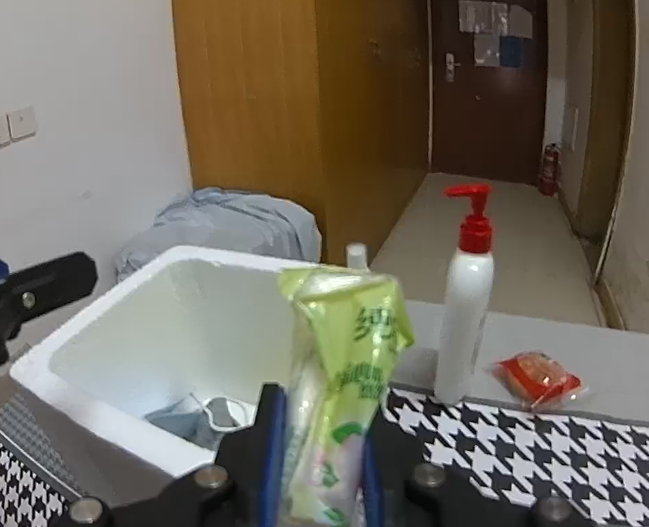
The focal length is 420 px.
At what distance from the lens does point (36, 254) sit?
101.3cm

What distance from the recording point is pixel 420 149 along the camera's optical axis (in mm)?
3246

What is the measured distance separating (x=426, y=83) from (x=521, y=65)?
0.876 metres

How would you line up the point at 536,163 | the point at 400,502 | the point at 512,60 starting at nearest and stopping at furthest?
1. the point at 400,502
2. the point at 512,60
3. the point at 536,163

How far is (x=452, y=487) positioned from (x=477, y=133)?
3.837m

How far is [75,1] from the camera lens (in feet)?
3.045

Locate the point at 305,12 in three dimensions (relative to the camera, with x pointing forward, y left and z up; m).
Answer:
(1.186, 0.059, 0.822)

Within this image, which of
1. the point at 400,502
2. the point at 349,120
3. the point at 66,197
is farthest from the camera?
the point at 349,120

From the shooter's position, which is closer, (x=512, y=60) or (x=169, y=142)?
(x=169, y=142)

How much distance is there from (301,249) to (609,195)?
6.958 feet

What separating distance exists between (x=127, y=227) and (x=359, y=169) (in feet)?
3.320

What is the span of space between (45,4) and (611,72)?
9.169 feet

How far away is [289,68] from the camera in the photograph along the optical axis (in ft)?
4.262

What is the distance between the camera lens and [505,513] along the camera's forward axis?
0.207 ft

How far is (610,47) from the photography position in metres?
1.833

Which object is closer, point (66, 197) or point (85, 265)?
point (85, 265)

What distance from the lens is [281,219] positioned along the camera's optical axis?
1406 millimetres

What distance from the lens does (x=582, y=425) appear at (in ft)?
1.039

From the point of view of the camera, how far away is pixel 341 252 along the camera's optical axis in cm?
173.4

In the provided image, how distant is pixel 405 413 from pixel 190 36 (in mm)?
1529

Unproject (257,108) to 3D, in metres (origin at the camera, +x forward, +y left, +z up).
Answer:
(1.412, 0.236, 0.557)

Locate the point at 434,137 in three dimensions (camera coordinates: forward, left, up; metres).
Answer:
(3.622, -1.002, 1.159)

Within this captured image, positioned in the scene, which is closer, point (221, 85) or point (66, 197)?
point (66, 197)
